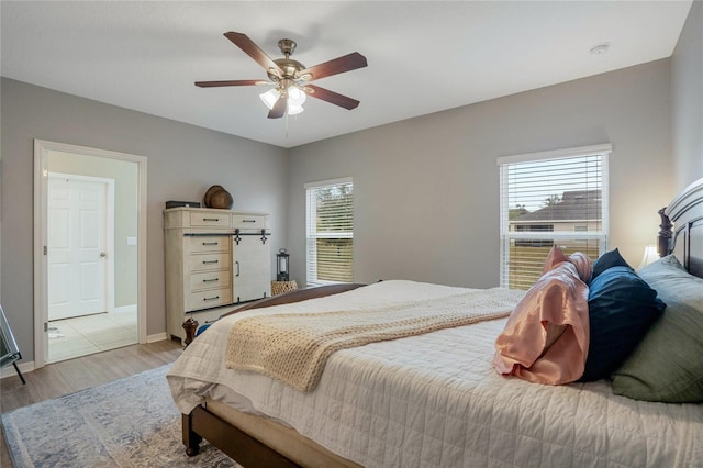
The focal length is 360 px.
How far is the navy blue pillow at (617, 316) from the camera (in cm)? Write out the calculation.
Edges: (651, 287), (581, 380)
Physical span ≈ 33.3 cm
Span in the image = √((651 - 581)² + (380 - 287)²) = 116 px
Distance = focal length × physical span / span in the image = 360 × 33.3 / 116 = 103.3 cm
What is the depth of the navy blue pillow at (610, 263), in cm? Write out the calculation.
Edges: (591, 278), (630, 266)
Physical span ≈ 20.1 cm
Span in the image = √((630 - 591)² + (278 - 266)²) = 41 px
Distance = focal length × physical span / span in the image = 360 × 20.1 / 41 = 176.5 cm
